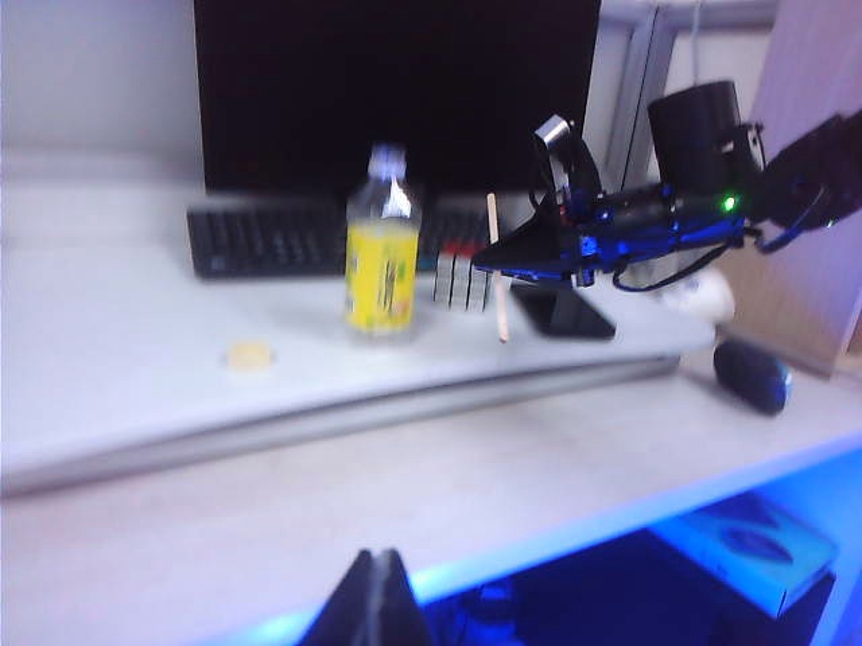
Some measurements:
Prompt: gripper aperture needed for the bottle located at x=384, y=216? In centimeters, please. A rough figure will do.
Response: 6

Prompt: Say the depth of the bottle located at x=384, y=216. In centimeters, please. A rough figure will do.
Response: 51

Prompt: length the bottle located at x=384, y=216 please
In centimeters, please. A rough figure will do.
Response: 17

